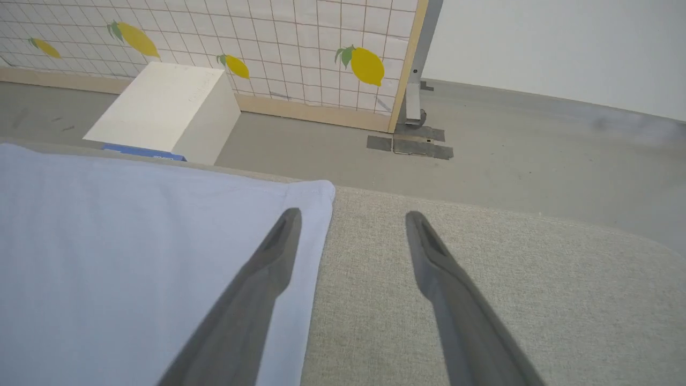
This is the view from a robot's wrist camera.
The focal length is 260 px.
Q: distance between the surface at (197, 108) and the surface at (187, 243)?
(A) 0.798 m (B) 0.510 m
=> (B)
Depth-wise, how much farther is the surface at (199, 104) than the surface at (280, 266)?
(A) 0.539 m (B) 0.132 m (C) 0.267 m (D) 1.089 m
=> (A)
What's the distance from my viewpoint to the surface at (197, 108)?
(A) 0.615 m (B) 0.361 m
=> (A)
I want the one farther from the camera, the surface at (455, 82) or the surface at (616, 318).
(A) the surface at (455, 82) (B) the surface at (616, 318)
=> (A)
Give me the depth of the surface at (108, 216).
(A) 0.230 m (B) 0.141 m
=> (A)
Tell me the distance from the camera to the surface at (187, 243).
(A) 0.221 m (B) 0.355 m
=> (A)
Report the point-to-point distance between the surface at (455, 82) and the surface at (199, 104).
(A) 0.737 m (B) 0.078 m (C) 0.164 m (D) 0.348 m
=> (A)
